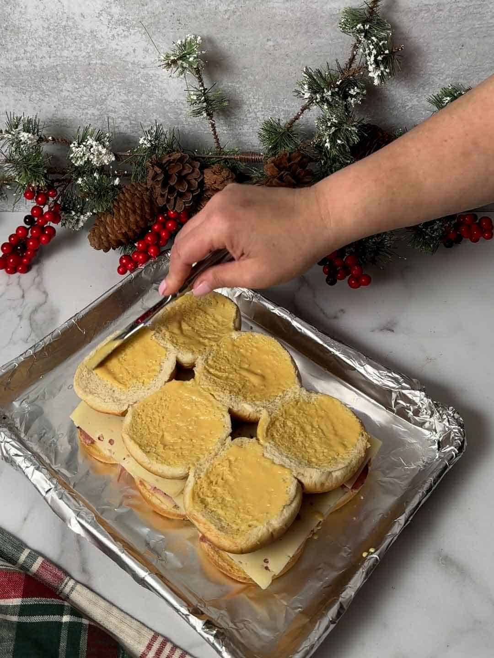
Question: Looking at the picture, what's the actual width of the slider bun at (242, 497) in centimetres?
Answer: ~7.2 centimetres.

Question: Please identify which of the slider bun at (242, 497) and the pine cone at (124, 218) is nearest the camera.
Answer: The slider bun.

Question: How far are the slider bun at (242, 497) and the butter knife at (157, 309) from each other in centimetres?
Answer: ~15.7 centimetres.

